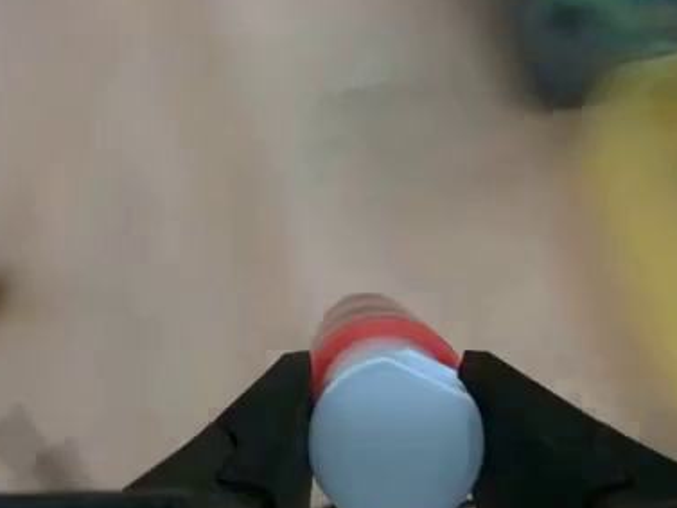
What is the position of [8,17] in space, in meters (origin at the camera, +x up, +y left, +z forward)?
(0.156, 0.218, 0.378)

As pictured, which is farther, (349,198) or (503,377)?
(349,198)

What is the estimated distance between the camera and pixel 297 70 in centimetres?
36.8

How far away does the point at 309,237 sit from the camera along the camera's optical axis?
0.340 meters

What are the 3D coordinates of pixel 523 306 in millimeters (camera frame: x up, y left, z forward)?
(-30, -104, 328)

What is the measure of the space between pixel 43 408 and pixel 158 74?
21.2cm

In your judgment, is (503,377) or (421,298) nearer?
(503,377)

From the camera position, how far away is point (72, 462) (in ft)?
1.003

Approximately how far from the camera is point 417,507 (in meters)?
0.091

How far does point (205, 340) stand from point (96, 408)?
0.070 m

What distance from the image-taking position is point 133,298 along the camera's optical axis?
1.081 ft

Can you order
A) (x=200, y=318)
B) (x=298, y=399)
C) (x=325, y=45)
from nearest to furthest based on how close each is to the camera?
(x=298, y=399) < (x=200, y=318) < (x=325, y=45)

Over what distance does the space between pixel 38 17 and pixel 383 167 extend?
0.249 meters

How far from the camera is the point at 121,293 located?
0.330m

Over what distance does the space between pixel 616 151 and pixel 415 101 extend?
4.92 inches

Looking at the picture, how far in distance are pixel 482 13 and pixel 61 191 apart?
0.287m

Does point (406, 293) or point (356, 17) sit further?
point (356, 17)

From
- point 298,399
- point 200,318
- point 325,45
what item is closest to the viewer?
point 298,399

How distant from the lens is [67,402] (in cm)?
31.4

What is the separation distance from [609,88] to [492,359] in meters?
0.293

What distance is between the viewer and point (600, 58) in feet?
1.020

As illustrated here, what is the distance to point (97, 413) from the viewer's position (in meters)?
0.313

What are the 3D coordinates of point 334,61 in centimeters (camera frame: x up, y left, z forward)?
(12.2, 0.3, 37.0)
